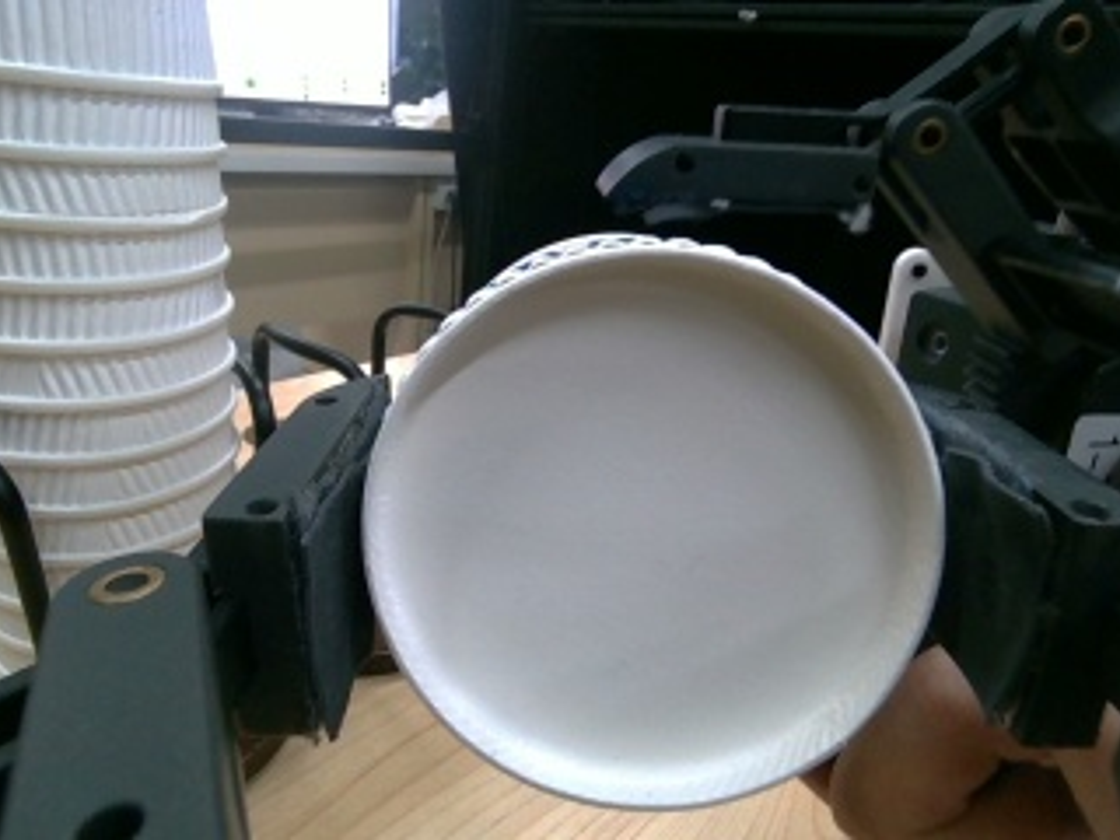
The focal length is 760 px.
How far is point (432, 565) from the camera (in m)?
0.087
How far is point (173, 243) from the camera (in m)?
0.195
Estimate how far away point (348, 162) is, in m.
1.707
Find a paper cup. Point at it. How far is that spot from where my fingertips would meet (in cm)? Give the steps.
Where the fingertips would meet: pixel (620, 471), depth ≈ 11.4 cm
Paper cup: pixel (656, 498), depth ≈ 8.7 cm
Ahead = object depth - fingertip depth = 8.7 - 11.4 = -2.7 cm
Right of the fingertips ≈ 0.2 cm
Down from the fingertips ≈ 0.1 cm
Straight-line distance = √(ahead² + right² + down²) = √((-2.7)² + 0.2² + 0.1²) = 2.7 cm
